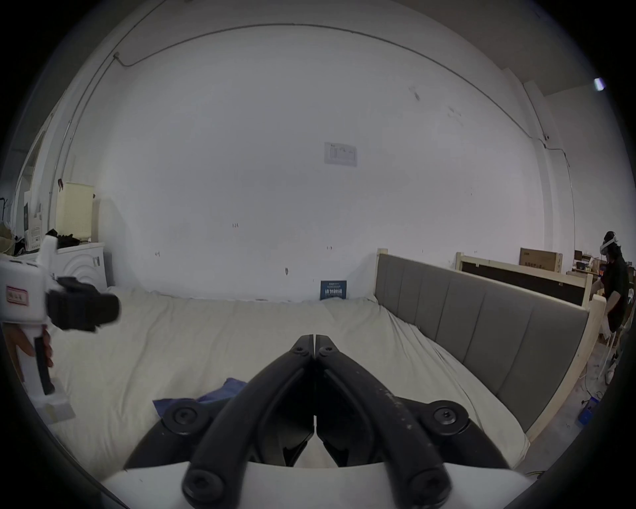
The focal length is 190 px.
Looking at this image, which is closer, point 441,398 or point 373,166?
point 441,398

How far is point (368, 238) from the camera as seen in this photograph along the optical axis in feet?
4.121

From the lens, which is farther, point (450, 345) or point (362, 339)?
point (362, 339)

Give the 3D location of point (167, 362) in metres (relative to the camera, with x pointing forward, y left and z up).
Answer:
(0.411, 0.488, -0.347)

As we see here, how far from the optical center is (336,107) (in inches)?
43.79

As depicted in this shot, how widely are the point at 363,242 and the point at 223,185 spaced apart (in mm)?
1017

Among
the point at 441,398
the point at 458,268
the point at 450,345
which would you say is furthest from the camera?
the point at 458,268

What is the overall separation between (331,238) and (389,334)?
2.350 ft

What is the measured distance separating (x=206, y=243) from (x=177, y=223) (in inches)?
11.01

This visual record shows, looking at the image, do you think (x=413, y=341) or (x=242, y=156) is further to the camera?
(x=242, y=156)

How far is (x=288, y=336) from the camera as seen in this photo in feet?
2.323

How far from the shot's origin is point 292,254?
1196 millimetres

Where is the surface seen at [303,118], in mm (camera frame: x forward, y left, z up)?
(1096, 105, 958)

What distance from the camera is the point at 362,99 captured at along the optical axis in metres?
1.127

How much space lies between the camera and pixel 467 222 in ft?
4.500

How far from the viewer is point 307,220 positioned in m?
1.187

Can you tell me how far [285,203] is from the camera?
1156 mm

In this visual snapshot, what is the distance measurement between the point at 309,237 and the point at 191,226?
2.666 feet

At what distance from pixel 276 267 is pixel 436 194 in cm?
137.3

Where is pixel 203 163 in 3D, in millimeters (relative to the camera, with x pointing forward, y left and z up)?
(1038, 787, 628)

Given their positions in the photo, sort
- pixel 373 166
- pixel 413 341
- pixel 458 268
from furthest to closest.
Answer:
pixel 458 268 → pixel 373 166 → pixel 413 341

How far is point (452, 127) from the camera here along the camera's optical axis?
1.253 meters

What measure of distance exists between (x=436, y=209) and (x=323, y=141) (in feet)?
3.358
